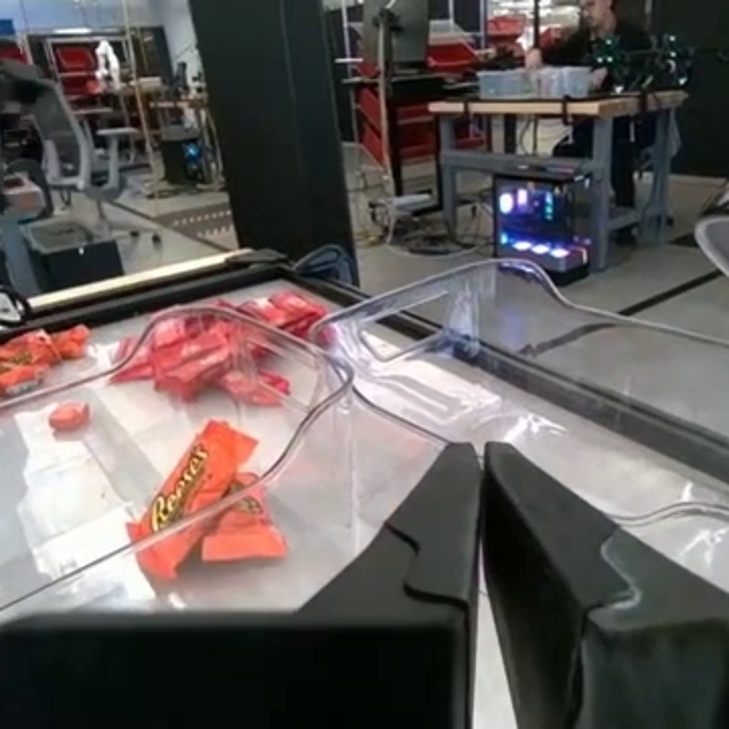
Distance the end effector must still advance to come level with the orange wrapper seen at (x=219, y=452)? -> 0.215 m
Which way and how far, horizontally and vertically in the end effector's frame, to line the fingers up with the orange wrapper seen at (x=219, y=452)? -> left 0.120 m, down 0.112 m
